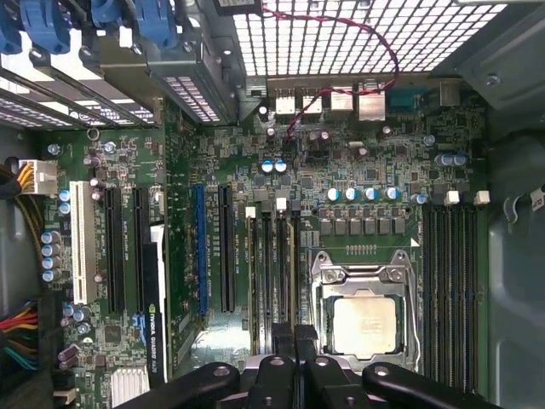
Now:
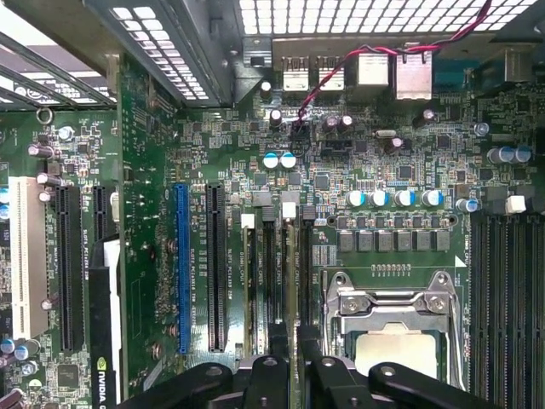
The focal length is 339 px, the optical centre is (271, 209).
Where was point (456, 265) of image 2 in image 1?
[412, 245]
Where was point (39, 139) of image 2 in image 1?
[89, 152]
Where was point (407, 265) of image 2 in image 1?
[373, 245]
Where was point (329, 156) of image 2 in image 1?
[312, 162]
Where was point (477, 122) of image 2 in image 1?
[426, 134]
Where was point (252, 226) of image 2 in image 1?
[254, 216]
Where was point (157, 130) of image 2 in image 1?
[184, 146]
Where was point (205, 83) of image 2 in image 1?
[218, 111]
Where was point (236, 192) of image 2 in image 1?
[241, 191]
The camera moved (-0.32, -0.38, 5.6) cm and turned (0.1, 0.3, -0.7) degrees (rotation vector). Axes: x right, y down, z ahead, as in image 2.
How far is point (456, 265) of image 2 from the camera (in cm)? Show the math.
In image 1: (412, 245)
Lens distortion: small
Corrected for the turn = (412, 245) rotated by (-0.1, -0.3, 0.7) degrees = (409, 247)
Disparity in x = 409 - 456 = -47 px
Pixels from centre = 409 - 271 = 138 px
Depth = (focal length × move right - pixels from centre × move ahead) / disparity = (339 × (-0.32) - 138 × 5.6) / (-47) = (-108.48 - 772.8) / (-47) = -881.28 / (-47) = 18.8 cm
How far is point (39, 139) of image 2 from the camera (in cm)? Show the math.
In image 1: (89, 152)
Lens distortion: small
Corrected for the turn = (89, 152) rotated by (-0.1, -0.3, 0.7) degrees = (87, 150)
Disparity in x = 87 - 39 = 48 px
Pixels from centre = 87 - 271 = -184 px
Depth = (focal length × move right - pixels from centre × move ahead) / disparity = (339 × (-0.32) - (-184) × 5.6) / 48 = (-108.48 - (-1030.4)) / 48 = 921.92 / 48 = 19.2 cm
